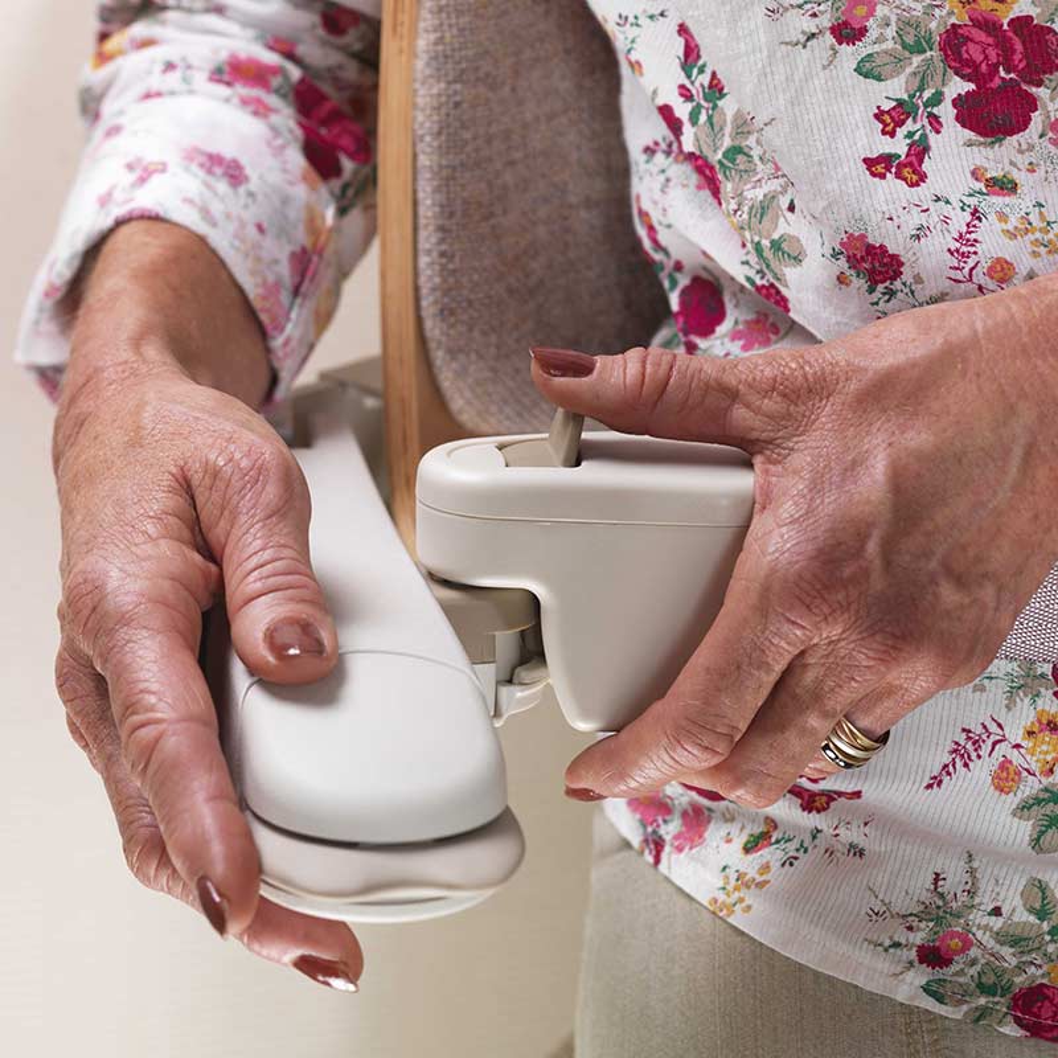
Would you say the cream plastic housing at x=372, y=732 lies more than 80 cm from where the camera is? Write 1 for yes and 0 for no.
0
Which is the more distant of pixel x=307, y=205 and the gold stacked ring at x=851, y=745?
pixel x=307, y=205
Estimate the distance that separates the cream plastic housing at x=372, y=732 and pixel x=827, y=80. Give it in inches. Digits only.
10.0
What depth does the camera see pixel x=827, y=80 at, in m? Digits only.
0.607
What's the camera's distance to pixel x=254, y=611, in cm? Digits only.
52.3
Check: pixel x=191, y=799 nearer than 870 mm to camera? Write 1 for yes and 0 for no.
1
